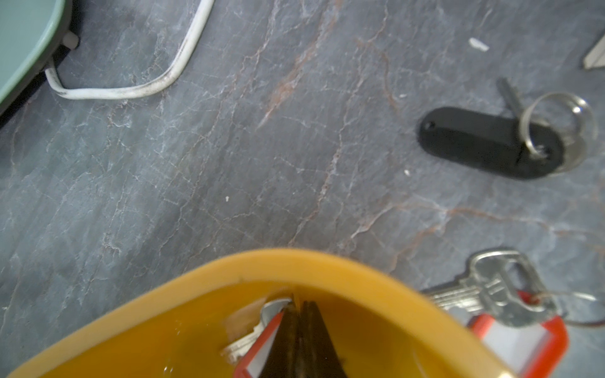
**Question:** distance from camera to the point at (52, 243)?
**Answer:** about 0.170 metres

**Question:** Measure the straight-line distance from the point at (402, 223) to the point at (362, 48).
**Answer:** about 0.087 metres

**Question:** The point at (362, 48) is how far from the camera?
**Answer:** about 0.113 metres

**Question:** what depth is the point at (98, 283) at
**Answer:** about 0.149 metres

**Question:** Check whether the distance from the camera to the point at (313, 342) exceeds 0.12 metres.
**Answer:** no

